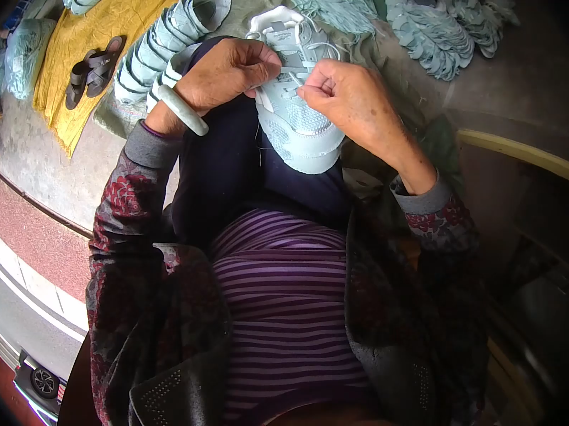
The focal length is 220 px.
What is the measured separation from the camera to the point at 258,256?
254 mm

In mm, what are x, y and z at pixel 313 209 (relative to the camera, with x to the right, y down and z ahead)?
(45, -6, 341)

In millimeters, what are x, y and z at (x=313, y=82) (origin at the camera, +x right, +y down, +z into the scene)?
(33, -146, 212)

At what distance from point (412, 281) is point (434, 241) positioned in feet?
0.22

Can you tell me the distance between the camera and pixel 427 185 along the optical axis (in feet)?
0.65

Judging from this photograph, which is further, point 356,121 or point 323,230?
point 323,230

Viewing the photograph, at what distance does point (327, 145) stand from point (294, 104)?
0.07 m

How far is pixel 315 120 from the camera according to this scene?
0.25 m

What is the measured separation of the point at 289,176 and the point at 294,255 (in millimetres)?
130

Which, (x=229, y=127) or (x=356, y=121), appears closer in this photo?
(x=356, y=121)

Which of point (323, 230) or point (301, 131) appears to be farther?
point (323, 230)

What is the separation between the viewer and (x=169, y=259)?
34.2cm

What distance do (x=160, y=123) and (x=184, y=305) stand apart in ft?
0.58

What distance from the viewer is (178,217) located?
0.32 metres

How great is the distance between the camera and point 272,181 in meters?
0.35

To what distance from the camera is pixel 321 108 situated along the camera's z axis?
0.676 ft

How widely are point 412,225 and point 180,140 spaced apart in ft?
1.02

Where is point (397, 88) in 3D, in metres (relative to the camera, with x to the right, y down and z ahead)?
(0.457, -0.493, 0.685)

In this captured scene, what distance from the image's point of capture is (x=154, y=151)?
18.2 centimetres

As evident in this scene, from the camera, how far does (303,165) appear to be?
306mm

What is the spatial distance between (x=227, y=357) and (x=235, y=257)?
0.13 m

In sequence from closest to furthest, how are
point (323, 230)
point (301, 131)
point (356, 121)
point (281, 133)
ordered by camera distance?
point (356, 121), point (301, 131), point (281, 133), point (323, 230)

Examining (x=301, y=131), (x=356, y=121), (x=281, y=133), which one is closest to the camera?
(x=356, y=121)
